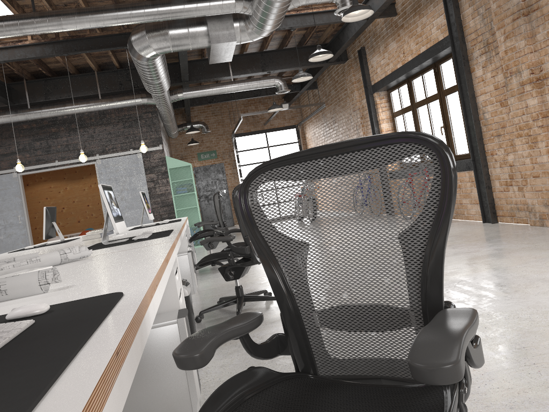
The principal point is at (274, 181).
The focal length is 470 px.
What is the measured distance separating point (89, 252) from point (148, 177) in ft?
25.2

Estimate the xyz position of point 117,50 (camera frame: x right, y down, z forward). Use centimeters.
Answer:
(-312, -262, 945)

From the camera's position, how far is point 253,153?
15.8 metres

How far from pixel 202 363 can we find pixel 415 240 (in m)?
0.56

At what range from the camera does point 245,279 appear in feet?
18.2

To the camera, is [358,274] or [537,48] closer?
[358,274]

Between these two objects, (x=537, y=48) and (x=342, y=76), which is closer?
(x=537, y=48)

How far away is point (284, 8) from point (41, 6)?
12.8 feet

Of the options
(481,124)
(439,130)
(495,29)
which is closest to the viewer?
(495,29)

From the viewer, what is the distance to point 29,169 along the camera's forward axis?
9.88 m

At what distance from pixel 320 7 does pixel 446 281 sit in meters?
6.66

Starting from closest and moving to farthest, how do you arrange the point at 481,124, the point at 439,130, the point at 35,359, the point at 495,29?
the point at 35,359 < the point at 495,29 < the point at 481,124 < the point at 439,130

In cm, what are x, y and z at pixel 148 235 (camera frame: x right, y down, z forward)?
(-104, 44, 390)

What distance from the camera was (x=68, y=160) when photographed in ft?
32.9

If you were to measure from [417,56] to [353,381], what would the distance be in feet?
24.0

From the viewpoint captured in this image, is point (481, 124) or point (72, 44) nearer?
point (481, 124)

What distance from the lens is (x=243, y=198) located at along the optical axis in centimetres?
134

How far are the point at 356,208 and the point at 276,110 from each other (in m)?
9.70

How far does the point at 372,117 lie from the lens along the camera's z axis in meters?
9.93

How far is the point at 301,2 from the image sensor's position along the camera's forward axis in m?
5.82

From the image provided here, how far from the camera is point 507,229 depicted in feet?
19.0

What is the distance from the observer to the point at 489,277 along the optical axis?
3782mm

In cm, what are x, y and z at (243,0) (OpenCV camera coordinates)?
(-37, -216, 565)
